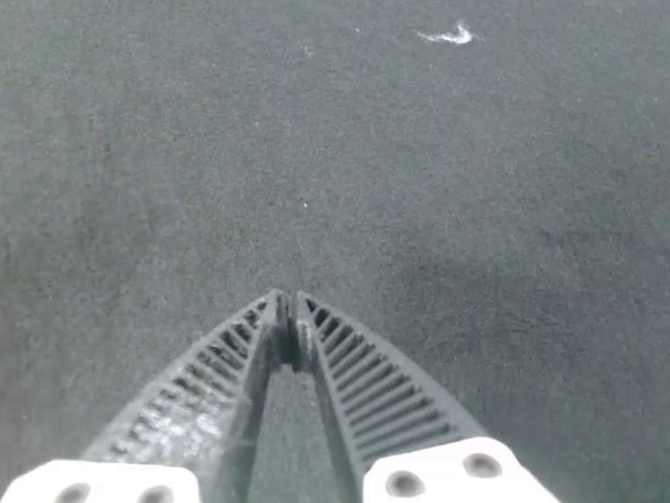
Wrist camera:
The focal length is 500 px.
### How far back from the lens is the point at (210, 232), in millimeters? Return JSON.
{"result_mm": 209}

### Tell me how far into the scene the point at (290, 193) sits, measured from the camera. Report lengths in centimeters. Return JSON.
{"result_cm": 21.3}

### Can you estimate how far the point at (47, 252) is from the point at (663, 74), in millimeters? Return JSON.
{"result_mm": 276}

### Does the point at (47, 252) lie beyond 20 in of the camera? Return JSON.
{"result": false}

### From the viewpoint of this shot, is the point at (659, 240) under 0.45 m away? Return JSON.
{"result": true}

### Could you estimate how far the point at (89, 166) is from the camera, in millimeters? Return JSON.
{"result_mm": 228}

